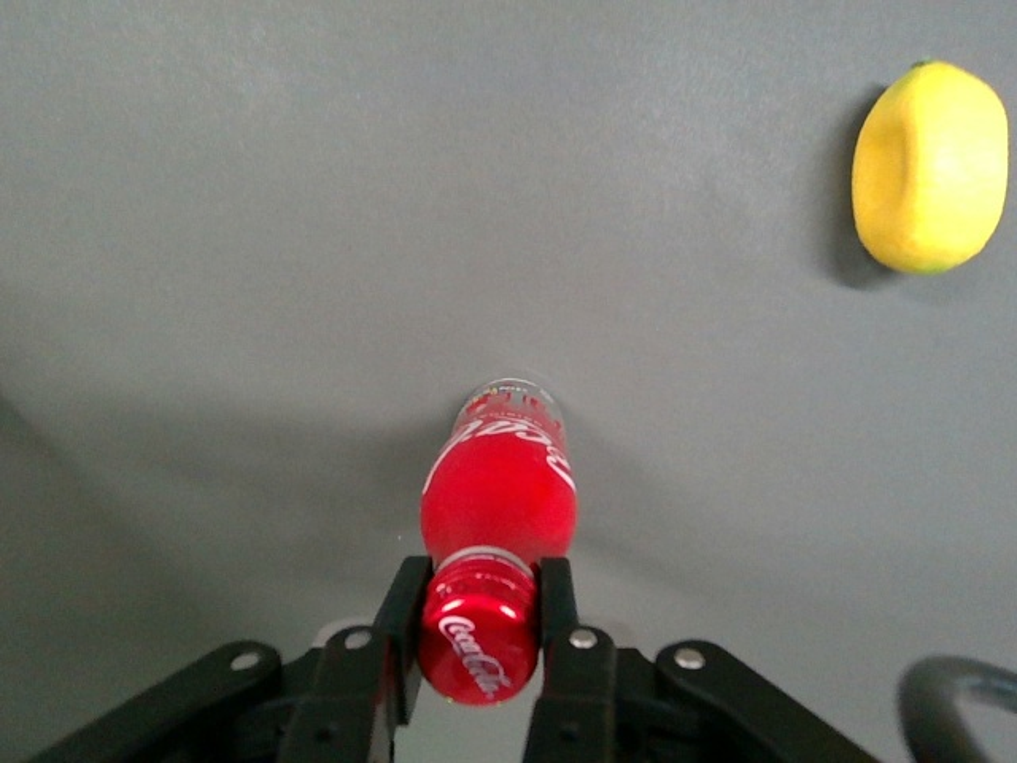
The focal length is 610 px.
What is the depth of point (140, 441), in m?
0.309
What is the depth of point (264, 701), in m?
0.101
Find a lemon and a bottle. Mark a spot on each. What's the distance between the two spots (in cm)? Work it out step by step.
Lemon: at (930, 151), depth ≈ 23.8 cm
Bottle: at (499, 488), depth ≈ 17.3 cm
Offset across the image ≈ 20.6 cm
Depth offset = 23.8 - 17.3 = 6.5 cm
Total distance = √(offset across the image² + depth offset²) = √(20.6² + 6.5²) = 21.6 cm
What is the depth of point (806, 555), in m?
0.318
